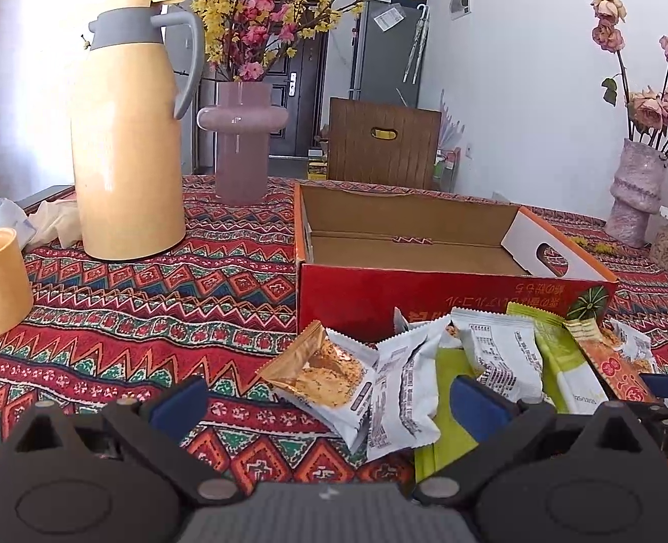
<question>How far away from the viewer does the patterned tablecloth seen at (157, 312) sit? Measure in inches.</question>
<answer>Approximately 12.3 in</answer>
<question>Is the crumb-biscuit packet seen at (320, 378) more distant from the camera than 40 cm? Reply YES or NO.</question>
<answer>NO</answer>
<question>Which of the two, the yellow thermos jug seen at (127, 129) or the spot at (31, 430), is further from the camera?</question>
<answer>The yellow thermos jug seen at (127, 129)</answer>
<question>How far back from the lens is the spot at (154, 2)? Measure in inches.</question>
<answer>Approximately 11.9 in</answer>
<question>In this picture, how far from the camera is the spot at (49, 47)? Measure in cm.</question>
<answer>Approximately 191.8 cm</answer>
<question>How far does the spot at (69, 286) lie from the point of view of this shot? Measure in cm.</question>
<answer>Approximately 33.3 cm</answer>
